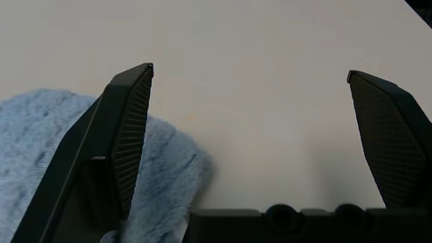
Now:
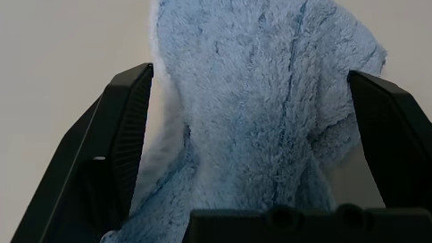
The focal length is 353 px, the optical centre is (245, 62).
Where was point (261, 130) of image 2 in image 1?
out of view
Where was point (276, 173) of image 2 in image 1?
out of view
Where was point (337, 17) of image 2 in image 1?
hidden
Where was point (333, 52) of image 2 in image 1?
hidden
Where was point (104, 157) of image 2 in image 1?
on the gripper
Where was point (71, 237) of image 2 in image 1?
on the gripper
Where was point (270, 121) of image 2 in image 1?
out of view
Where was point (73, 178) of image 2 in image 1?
on the gripper
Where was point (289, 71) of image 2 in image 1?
hidden
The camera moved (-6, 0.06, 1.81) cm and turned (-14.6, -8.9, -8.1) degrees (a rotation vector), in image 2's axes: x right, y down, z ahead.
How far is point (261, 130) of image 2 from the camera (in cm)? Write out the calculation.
Same point in image 1: out of view, so can't triangulate
Estimated depth ≈ 11.9 cm
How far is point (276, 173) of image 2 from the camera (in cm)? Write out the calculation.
Same point in image 1: out of view, so can't triangulate
Estimated depth ≈ 11.5 cm
